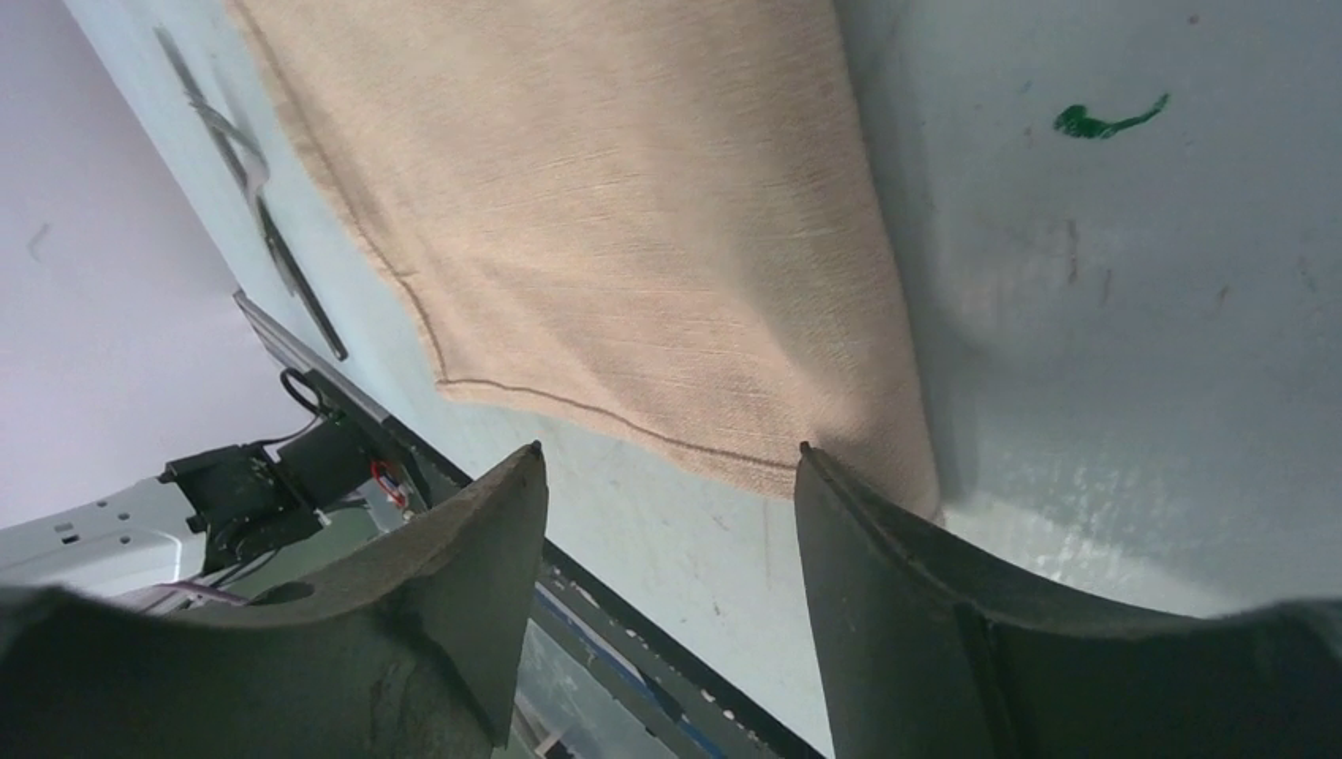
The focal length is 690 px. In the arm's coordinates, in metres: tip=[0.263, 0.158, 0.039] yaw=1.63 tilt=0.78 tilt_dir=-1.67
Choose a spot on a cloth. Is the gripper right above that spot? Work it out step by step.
Cloth: pixel (584, 158)
Spot straight below the gripper: (743, 398)
Gap right in the picture ≈ -0.051 m
Gap up in the picture ≈ 0.043 m
Picture right, in the arm's axes = (cos(yaw), sin(yaw)) = (cos(1.63), sin(1.63)) = (-0.059, 0.998)
Picture up, in the arm's axes = (-sin(yaw), cos(yaw)) = (-0.998, -0.059)
Move = gap right × picture right + gap up × picture up = -0.051 × (-0.059, 0.998) + 0.043 × (-0.998, -0.059) = (-0.040, -0.053) m
Target = tip + move = (0.263, 0.158) + (-0.040, -0.053) = (0.223, 0.105) m
Distance to move = √((-0.040)² + (-0.053)²) = 0.066 m
Lined up (within 0.02 m)? 0.066 ≥ 0.02, so no
